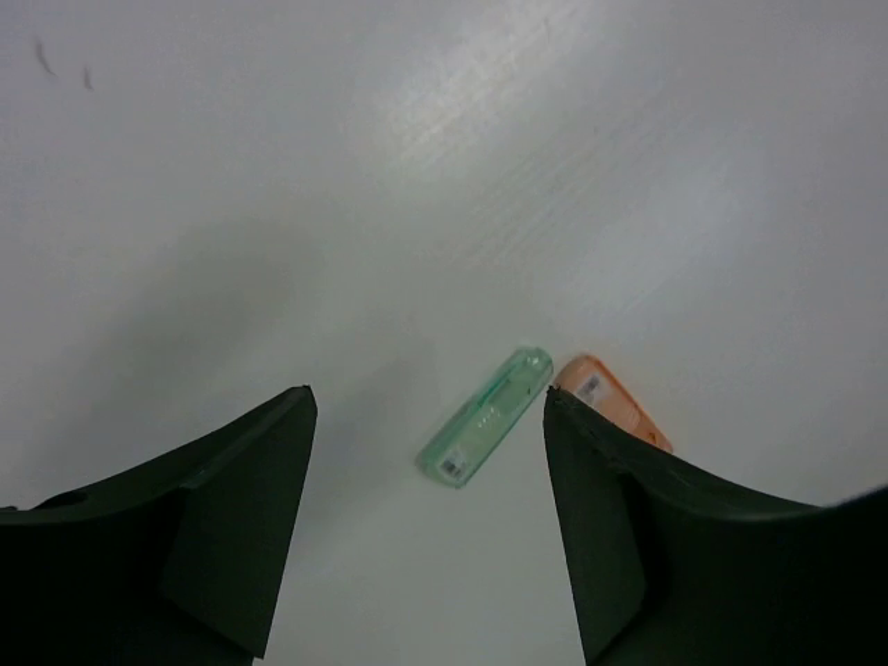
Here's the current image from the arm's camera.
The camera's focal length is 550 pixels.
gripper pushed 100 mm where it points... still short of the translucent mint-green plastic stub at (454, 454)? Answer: no
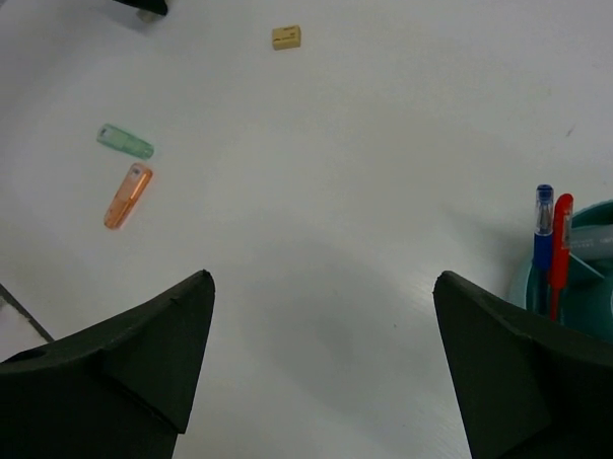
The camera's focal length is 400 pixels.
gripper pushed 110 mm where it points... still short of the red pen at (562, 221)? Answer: no
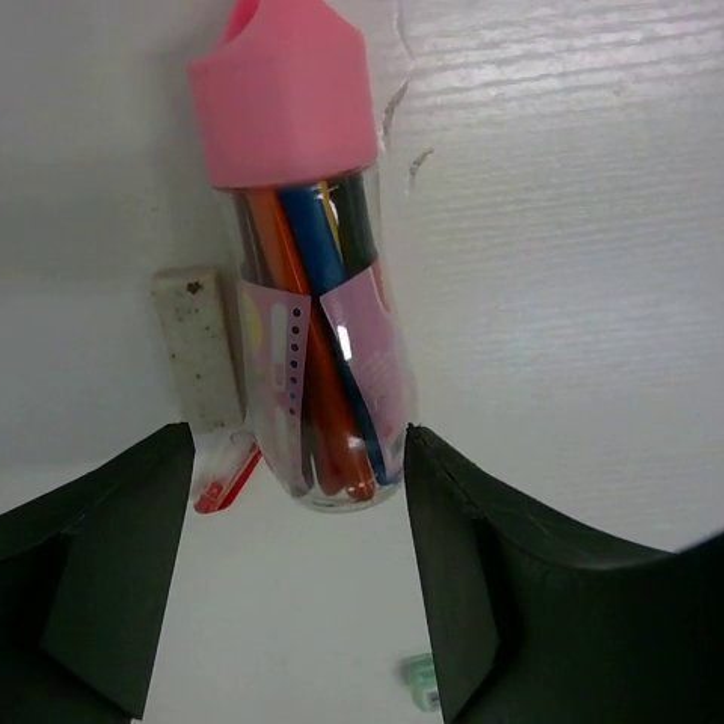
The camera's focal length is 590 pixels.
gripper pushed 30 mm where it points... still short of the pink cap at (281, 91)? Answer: yes
